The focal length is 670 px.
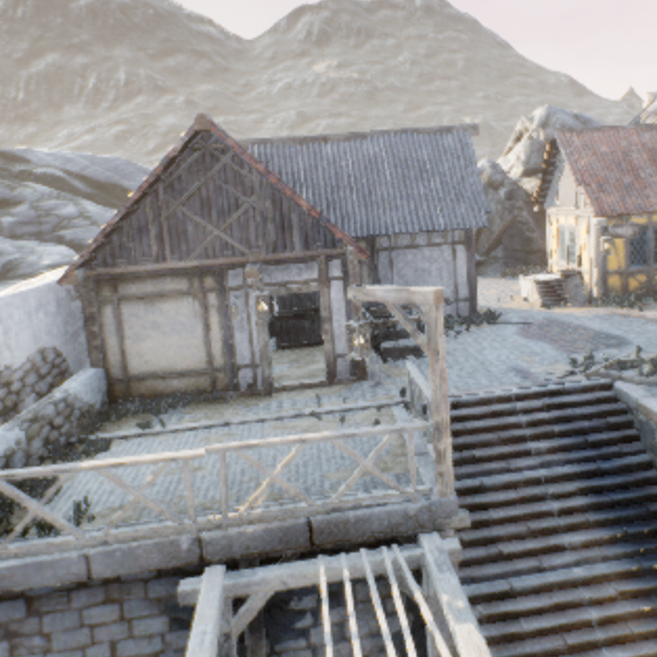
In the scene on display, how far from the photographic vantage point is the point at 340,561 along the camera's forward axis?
8.84 meters

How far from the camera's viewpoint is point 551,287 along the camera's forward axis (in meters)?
22.1

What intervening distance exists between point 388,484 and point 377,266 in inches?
455

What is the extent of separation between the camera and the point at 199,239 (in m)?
14.3

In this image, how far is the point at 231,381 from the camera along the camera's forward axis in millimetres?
15231

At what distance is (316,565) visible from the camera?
8.82 metres

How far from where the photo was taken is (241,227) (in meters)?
14.3

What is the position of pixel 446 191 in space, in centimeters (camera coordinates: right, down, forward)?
(365, -421, 1987)

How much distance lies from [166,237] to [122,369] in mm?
3060

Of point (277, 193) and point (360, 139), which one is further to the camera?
point (360, 139)

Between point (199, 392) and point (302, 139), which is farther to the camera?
point (302, 139)

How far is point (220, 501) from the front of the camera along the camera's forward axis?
10.3 m

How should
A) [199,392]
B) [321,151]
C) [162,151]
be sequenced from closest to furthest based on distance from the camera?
[199,392]
[321,151]
[162,151]

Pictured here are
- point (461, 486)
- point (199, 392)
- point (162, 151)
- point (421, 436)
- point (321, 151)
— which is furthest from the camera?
point (162, 151)

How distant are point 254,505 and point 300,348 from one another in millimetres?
9528

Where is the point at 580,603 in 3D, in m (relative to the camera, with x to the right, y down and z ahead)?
(4.13, 4.43, 10.86)

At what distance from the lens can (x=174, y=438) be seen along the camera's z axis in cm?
1317

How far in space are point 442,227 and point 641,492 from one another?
9715 millimetres

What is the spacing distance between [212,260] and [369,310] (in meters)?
5.28

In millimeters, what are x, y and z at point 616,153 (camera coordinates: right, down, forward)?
(9828, -5965, 21487)

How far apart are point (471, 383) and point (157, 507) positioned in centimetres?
753

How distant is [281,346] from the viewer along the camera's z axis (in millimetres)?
19192
